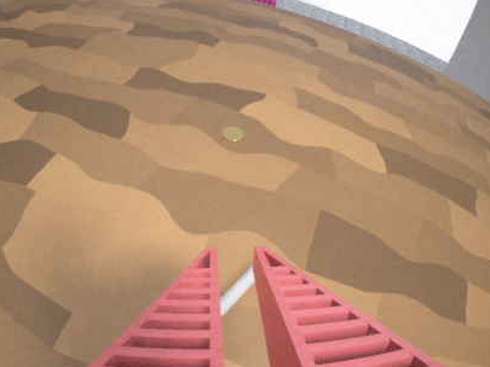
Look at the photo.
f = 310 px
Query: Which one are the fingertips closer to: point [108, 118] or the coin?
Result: The coin.
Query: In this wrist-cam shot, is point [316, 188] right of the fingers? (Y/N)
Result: Y.
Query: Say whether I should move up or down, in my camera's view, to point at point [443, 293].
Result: Down.
